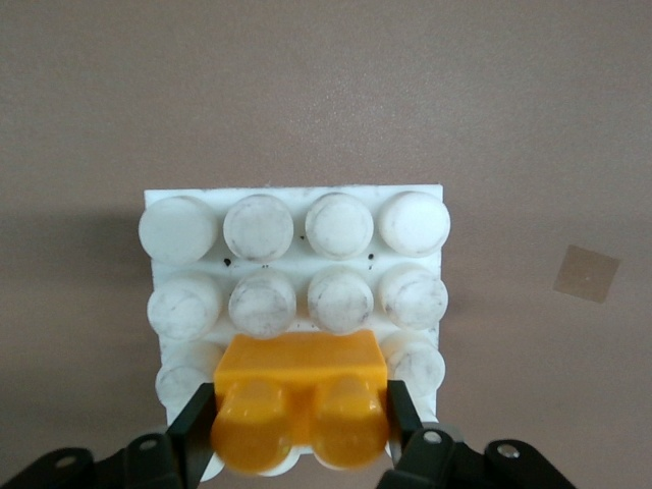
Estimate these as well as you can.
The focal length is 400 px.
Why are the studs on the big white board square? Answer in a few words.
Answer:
They're round, not square.
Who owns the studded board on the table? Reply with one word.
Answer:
Unknown
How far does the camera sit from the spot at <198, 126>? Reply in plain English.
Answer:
16.4 centimeters or so.
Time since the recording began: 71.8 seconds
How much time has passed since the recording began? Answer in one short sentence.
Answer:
71.8 seconds have passed since the recording began.
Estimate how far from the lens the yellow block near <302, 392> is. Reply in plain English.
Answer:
About 13.8 centimeters.
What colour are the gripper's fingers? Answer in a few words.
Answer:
Black.
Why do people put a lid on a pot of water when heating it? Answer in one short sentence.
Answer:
A lid keeps the heat in so the water boils faster.
